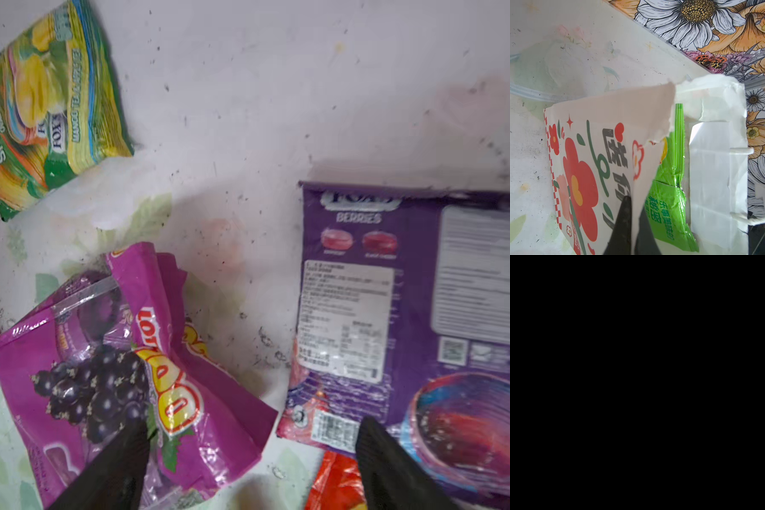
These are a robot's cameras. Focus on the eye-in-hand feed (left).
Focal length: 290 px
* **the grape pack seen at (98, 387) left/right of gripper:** Left
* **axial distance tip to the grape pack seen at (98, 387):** 5.6 cm
